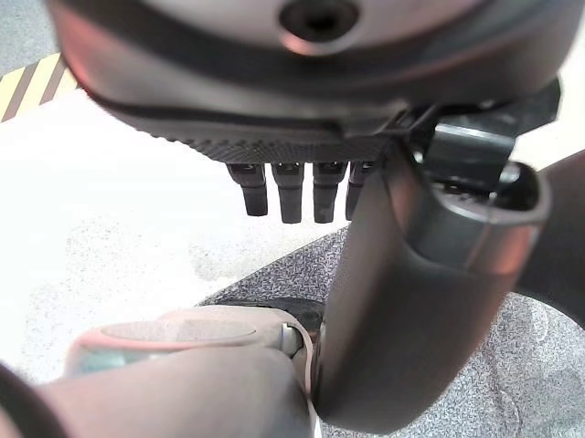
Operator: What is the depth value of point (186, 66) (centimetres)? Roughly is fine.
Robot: 5 centimetres
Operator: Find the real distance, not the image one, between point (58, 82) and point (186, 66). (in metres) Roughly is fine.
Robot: 0.65 metres
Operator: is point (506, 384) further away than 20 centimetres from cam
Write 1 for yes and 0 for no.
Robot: 1
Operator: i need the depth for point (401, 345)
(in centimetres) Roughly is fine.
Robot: 8 centimetres
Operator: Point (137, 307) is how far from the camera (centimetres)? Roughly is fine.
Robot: 44 centimetres
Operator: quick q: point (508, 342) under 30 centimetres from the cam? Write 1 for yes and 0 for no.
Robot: 0
